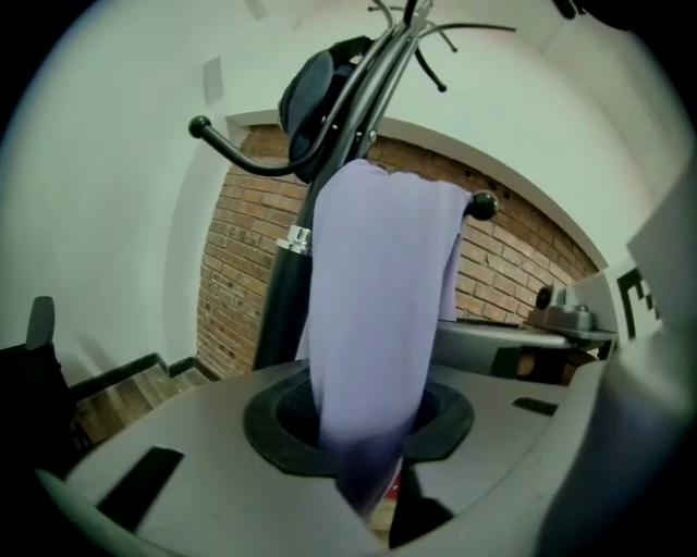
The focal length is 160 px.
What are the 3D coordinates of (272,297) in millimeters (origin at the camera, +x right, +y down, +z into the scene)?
(-73, 19, 146)

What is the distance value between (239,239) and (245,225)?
69 millimetres

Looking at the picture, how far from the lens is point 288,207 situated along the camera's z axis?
58.5cm

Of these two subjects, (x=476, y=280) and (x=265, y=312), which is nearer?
(x=265, y=312)

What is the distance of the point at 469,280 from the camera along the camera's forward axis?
509 mm

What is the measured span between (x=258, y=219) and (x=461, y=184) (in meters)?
0.796

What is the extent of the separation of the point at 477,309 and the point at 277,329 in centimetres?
65.1

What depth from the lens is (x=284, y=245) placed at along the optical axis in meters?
0.143

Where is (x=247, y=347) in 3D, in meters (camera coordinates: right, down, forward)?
(-0.480, 0.330, 0.664)

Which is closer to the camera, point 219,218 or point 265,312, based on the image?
point 265,312

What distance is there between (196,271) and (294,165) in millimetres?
921

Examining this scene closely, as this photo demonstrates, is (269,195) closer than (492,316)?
No

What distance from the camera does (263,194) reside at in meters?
0.597

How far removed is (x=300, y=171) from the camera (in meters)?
0.142

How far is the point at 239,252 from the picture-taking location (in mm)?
630

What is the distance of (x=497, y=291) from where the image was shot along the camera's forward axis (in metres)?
0.493

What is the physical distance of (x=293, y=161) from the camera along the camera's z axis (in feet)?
0.415

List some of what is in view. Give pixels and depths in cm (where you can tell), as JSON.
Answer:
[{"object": "garment", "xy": [375, 326]}, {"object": "hook", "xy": [482, 202], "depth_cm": 10.4}]
